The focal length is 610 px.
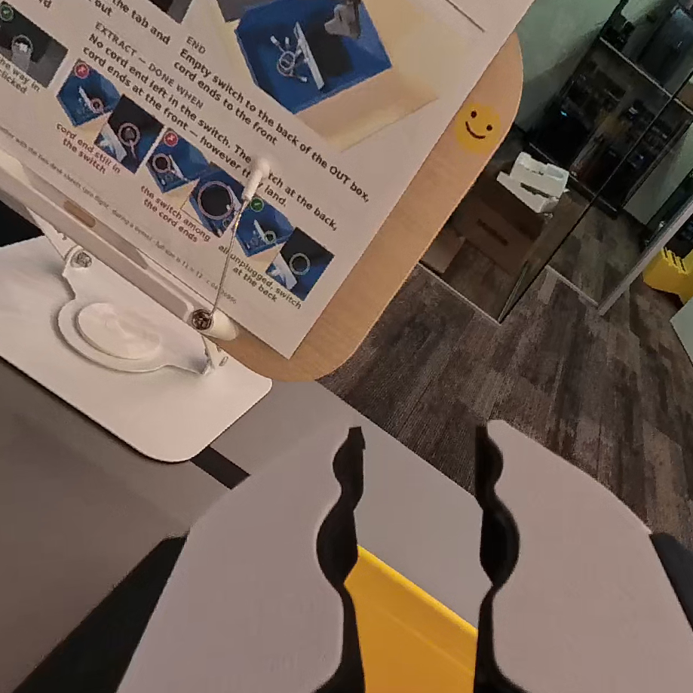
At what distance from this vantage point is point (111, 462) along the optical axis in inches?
17.10

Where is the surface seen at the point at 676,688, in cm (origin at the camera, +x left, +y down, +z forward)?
(-3.8, 4.0, 6.0)

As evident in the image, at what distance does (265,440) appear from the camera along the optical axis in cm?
51.8

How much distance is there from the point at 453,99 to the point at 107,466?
12.45 inches

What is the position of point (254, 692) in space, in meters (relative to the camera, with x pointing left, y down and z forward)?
(0.011, 0.040, 0.066)

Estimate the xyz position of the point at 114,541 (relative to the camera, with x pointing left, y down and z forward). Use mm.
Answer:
(144, 127, 388)

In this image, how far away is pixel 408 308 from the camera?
252.7 centimetres

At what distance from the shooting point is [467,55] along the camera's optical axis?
1.132ft

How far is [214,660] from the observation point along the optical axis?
2.81 inches

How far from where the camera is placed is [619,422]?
8.861 ft

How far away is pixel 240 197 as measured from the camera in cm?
37.4

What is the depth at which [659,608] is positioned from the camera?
71mm

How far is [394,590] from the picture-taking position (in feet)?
1.084
